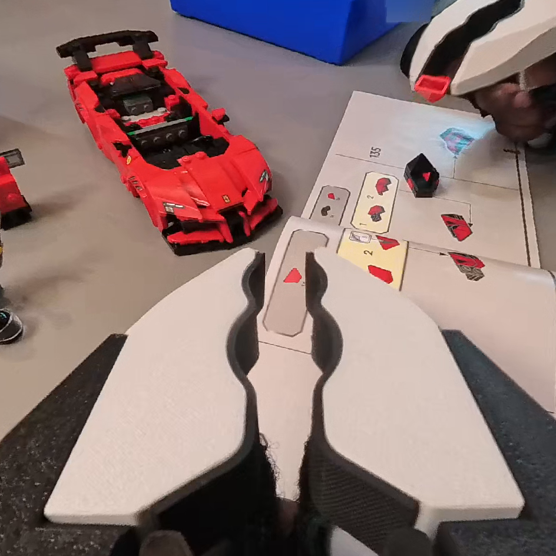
Operator: From where this photo was taken, how far away is the spot at pixel (33, 9) in centimeters?
Robot: 45.7 cm
Operator: What depth does the camera see the spot at pixel (489, 467) at in centimeters?
Robot: 6.8 cm
Operator: Say which is more distant from the camera: the spot at pixel (347, 416) or the spot at pixel (305, 353).
Robot: the spot at pixel (305, 353)
Operator: From the camera's point of view, is the spot at pixel (453, 411) more than 10 cm away?
Robot: no
Operator: distance the spot at pixel (373, 56) and the spot at pixel (453, 411)
I need it in centimeters.
Robot: 40.6 cm
Operator: How much distance lies between the spot at pixel (109, 479) and the spot at pixel (489, 467), point to point in centimeters?
Robot: 5.5 cm
